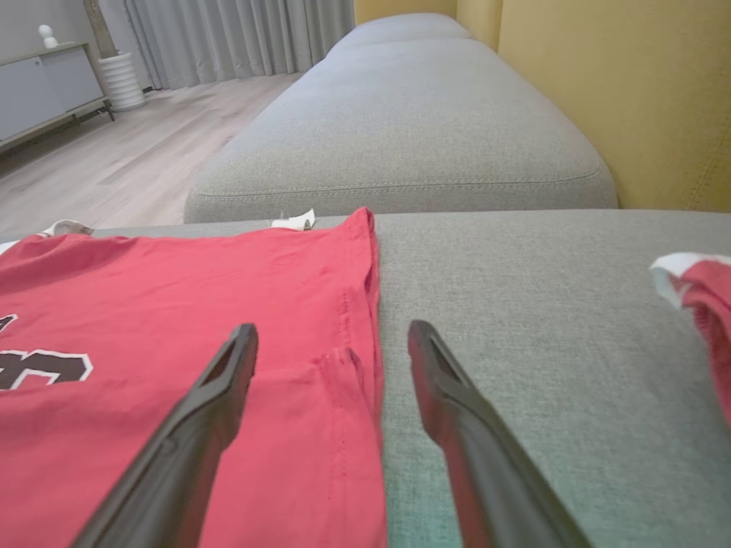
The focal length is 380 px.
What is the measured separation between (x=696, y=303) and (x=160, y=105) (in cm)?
344.7

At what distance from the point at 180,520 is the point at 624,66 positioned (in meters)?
0.63

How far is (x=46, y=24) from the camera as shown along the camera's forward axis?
2.35 metres

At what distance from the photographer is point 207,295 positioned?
214 millimetres

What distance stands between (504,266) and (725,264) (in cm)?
10.3

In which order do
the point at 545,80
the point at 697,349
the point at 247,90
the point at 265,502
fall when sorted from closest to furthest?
the point at 265,502 → the point at 697,349 → the point at 545,80 → the point at 247,90

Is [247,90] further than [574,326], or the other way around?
[247,90]

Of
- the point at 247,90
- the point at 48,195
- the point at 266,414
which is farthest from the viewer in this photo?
the point at 247,90

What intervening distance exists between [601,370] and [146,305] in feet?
0.77

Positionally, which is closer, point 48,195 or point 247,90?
point 48,195

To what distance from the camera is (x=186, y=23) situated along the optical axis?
3.15 m

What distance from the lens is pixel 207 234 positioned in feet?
1.04

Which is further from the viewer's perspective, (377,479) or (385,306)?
(385,306)

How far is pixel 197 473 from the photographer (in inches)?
2.50

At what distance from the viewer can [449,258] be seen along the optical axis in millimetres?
243

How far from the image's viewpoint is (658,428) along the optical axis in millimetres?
142

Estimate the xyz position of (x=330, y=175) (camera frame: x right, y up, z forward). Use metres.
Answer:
(-0.044, 0.120, 0.467)

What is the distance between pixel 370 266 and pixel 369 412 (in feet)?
0.32

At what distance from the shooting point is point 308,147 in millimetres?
510

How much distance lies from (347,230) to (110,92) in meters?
3.29

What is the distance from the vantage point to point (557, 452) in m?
0.14

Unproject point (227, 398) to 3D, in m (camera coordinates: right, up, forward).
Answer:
(-0.030, -0.027, 0.078)

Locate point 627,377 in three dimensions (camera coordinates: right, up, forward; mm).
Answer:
(108, -43, 160)
